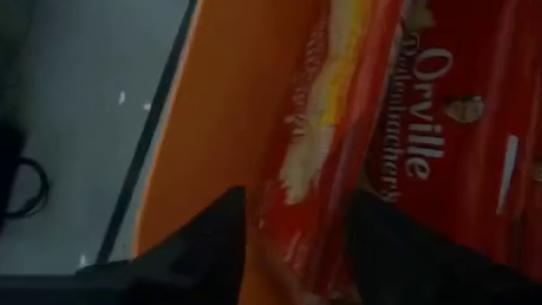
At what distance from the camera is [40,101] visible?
199.0 cm

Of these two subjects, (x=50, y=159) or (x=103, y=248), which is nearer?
(x=103, y=248)

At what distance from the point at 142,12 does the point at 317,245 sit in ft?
5.88

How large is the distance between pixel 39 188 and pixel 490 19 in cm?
213.6

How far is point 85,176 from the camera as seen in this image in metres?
1.71

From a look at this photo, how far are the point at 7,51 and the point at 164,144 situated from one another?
267.5 centimetres

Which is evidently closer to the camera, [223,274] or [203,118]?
[223,274]

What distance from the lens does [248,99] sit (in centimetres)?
17.0

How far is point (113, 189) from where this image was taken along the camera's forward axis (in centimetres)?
160.2

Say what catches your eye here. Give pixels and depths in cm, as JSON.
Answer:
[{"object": "popcorn bag", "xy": [341, 148], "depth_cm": 11.5}]

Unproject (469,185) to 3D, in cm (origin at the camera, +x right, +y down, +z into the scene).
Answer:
(6.7, 1.1, 13.1)

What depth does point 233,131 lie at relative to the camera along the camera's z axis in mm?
168

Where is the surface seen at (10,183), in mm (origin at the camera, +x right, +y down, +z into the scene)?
(-1349, 161, 1951)

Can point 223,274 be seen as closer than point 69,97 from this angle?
Yes

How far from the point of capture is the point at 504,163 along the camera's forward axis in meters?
0.13

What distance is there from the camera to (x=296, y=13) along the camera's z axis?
0.18 meters

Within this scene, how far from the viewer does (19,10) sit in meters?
2.25

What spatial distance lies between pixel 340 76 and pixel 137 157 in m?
1.54
